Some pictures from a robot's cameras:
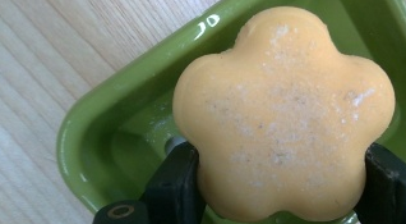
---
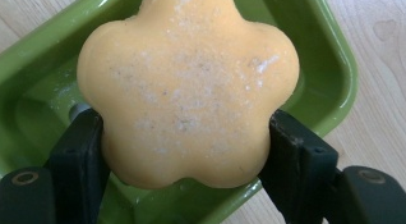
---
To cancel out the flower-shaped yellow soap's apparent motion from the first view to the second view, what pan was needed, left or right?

left

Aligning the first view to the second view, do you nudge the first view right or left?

left

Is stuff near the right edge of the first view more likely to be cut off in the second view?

no

